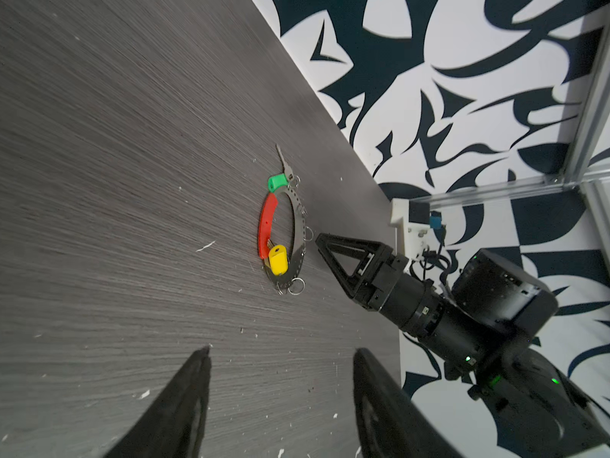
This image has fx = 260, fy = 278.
I need to line up with the yellow tag near x=278, y=253. How far sideways? 3 mm to the right
What is the projected distance from the fingertips to the green tag near x=276, y=180 along the approach direction? About 273 mm
How far must you still advance to be level with the yellow tag near x=278, y=253? About 197 mm
